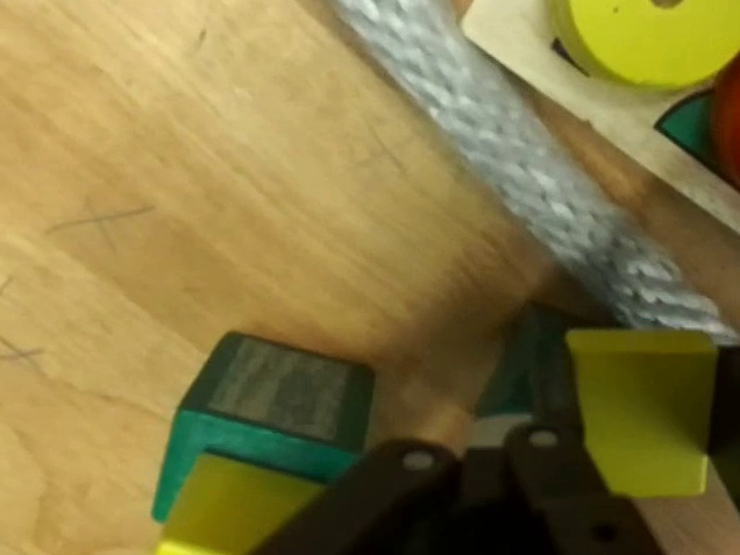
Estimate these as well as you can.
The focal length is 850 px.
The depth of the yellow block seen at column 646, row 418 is 16 cm.
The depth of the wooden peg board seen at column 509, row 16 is 17 cm.
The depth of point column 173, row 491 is 17 cm.
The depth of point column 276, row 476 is 17 cm.
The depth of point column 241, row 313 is 20 cm.
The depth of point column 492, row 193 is 19 cm.
